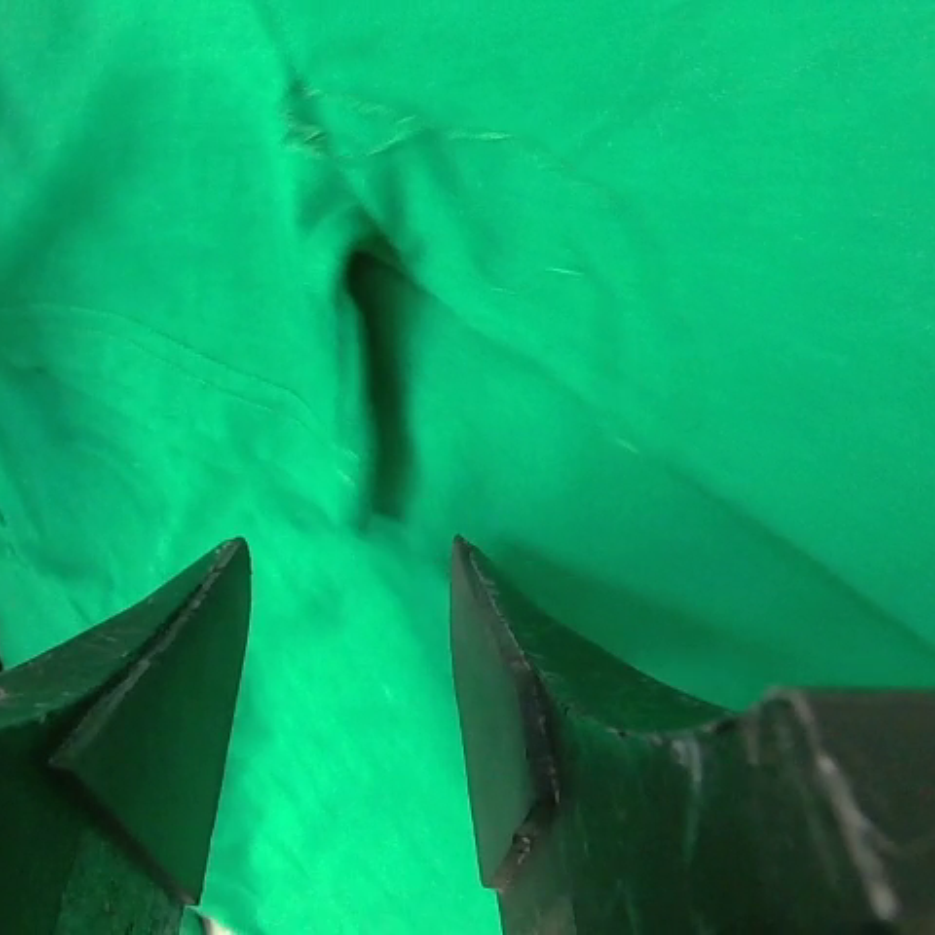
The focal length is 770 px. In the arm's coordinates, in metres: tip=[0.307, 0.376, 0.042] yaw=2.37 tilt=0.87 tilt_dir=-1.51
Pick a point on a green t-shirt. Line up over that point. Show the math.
Green t-shirt: pixel (589, 287)
Spot straight below the gripper: (417, 524)
Gap right in the image ≈ 0.037 m
Gap up in the image ≈ 0.053 m
Image right, in the arm's axes = (cos(yaw), sin(yaw)) = (cos(2.37), sin(2.37)) = (-0.717, 0.697)
Image up, in the arm's axes = (-sin(yaw), cos(yaw)) = (-0.697, -0.717)
Move = gap right × image right + gap up × image up = 0.037 × (-0.717, 0.697) + 0.053 × (-0.697, -0.717) = (-0.063, -0.012) m
Target = tip + move = (0.307, 0.376) + (-0.063, -0.012) = (0.244, 0.364) m
Length of the move = √((-0.063)² + (-0.012)²) = 0.064 m
Lined up already (within 0.02 m)? 0.064 ≥ 0.02, so no
